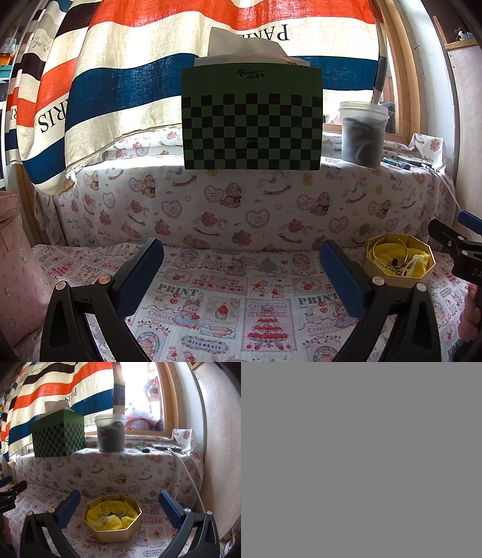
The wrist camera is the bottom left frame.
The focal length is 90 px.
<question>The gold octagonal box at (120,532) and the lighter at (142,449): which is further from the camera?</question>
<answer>lighter</answer>
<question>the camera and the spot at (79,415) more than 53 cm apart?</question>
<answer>no</answer>
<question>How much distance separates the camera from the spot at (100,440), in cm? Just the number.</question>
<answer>24.7</answer>
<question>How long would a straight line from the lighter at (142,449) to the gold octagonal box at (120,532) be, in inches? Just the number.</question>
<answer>8.0</answer>
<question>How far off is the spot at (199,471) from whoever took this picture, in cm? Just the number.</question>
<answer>18.7</answer>
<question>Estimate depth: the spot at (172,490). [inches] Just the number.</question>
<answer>9.2</answer>
